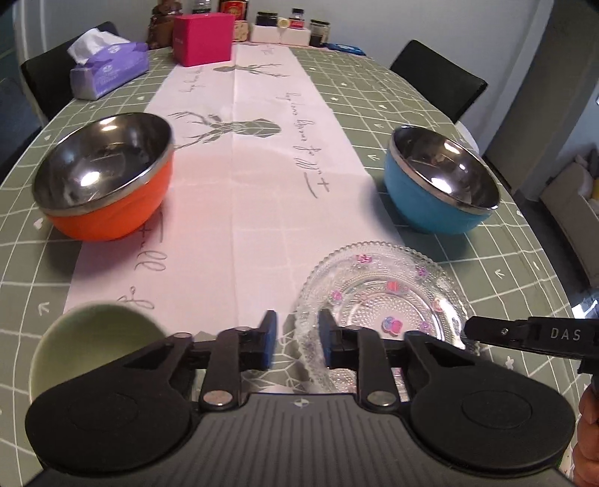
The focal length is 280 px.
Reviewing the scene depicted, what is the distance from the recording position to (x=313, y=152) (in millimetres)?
319

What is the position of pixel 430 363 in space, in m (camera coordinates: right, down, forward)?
(0.038, 0.033, 0.071)

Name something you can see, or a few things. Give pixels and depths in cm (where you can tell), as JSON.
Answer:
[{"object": "pale green bowl", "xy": [93, 344], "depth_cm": 12.1}, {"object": "worktop", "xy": [486, 262], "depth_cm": 26.2}, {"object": "glass plate", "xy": [381, 295]}, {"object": "orange steel-lined bowl", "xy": [109, 175], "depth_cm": 19.3}]

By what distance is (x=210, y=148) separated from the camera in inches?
11.57

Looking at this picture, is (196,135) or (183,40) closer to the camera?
(196,135)

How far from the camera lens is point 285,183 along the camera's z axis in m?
0.274

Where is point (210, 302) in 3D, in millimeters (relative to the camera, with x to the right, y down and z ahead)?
(-62, 37, 186)

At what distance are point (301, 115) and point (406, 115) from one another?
0.740 feet

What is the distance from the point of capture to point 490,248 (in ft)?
0.915

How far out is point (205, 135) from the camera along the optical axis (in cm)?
30.9

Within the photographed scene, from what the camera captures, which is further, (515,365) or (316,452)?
(515,365)

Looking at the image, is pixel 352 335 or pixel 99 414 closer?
pixel 99 414

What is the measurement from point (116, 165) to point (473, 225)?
1.076ft

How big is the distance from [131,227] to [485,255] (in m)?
0.348

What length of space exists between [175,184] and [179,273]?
0.104 metres

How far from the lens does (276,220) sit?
24.2cm

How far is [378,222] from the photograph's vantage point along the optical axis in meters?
0.264

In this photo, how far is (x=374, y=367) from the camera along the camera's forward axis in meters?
0.074
